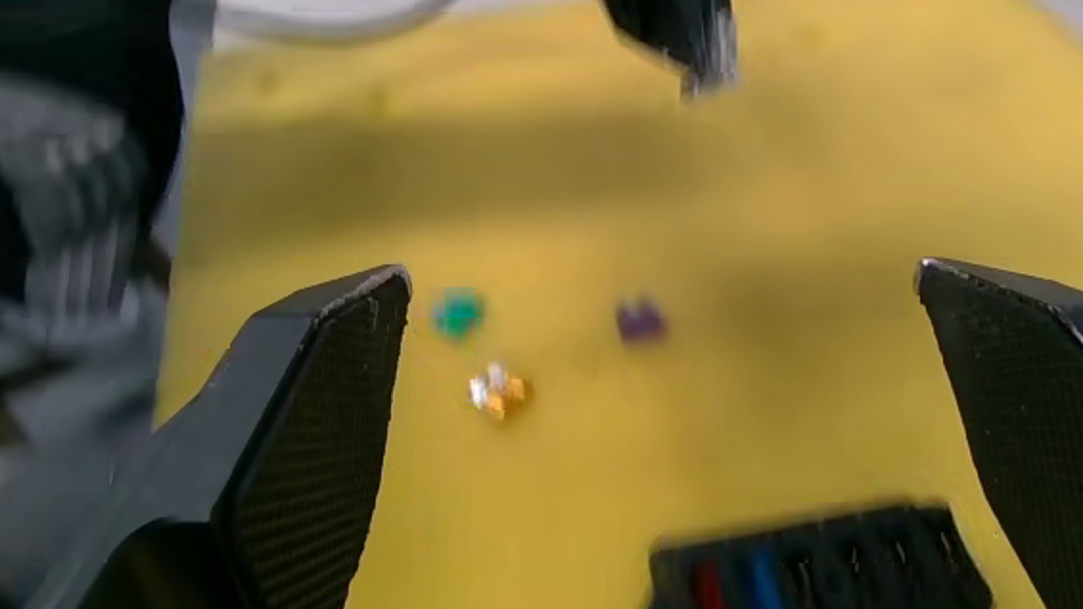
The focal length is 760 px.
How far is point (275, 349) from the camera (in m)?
0.070
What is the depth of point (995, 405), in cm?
8.6
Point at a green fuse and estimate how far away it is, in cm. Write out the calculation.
Position in the image: (459, 313)
Endpoints: (434, 315), (482, 315)
Size in pixels = 482 - 434 = 48 px
Real size: about 1.9 cm
Depth = focal length * real size / size in pixels = 760 * 1.9 / 48 = 30.1 cm
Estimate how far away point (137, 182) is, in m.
0.652
